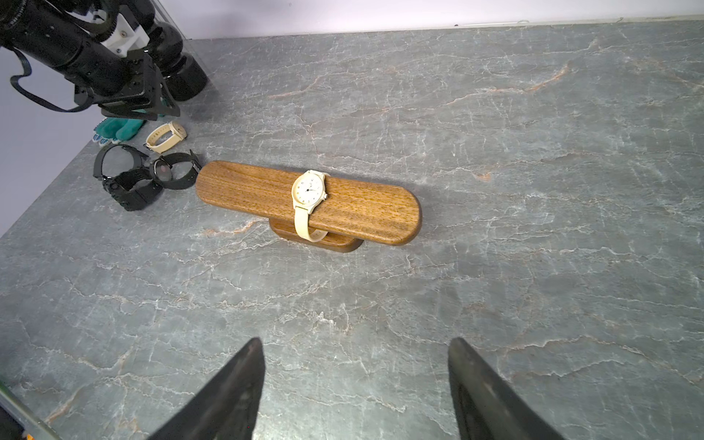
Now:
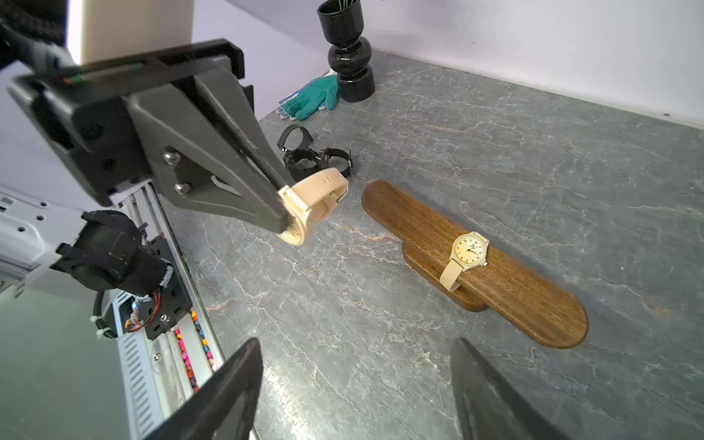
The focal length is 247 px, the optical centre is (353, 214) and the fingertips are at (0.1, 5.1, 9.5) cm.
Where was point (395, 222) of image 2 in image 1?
[236, 198]
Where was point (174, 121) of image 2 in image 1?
out of view
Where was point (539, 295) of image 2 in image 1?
[378, 201]
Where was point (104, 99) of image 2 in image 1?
out of view
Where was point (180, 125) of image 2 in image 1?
out of view
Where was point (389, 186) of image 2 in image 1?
[220, 164]
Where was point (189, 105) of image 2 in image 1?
out of view
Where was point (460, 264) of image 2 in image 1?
[304, 208]
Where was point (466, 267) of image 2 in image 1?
[310, 207]
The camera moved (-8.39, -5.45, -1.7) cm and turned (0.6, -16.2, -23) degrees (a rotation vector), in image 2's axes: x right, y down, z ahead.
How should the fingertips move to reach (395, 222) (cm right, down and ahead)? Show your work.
In image 1: (236, 198)
Lens distortion: small
Corrected for the turn = (236, 198) rotated by (-0.6, 16.2, 23) degrees = (325, 174)
Parallax in x = 325 - 395 = -70 px
Pixels from centre = 325 - 353 = -28 px
Depth = (focal length * move right - pixels from centre * move ahead) / parallax = (247 * (-8.39) - (-28) * (-1.7)) / (-70) = (-2072.33 - 47.6) / (-70) = -2119.93 / (-70) = 30.3 cm
Right of the camera = (x - centre x) * depth / focal length = (395 - 353) * 30.3 / 247 = 5.2 cm
Down from the camera = (y - centre y) * depth / focal length = (222 - 214) * 30.3 / 247 = 1.0 cm
From the fingertips = (right, down, depth) - fingertips = (5.2, 1.0, 30.3) - (0.1, 5.1, 9.5) = (5.1, -4.1, 20.8) cm
Between the fingers? no
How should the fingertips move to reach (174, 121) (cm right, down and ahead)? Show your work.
In image 1: out of view, so can't triangulate
Depth: about 10.5 cm
Right of the camera: about -7.6 cm
Down from the camera: about -3.7 cm
From the fingertips = (right, down, depth) - fingertips = (-7.6, -3.7, 10.5) - (0.1, 5.1, 9.5) = (-7.7, -8.8, 1.0) cm
Between the fingers? no
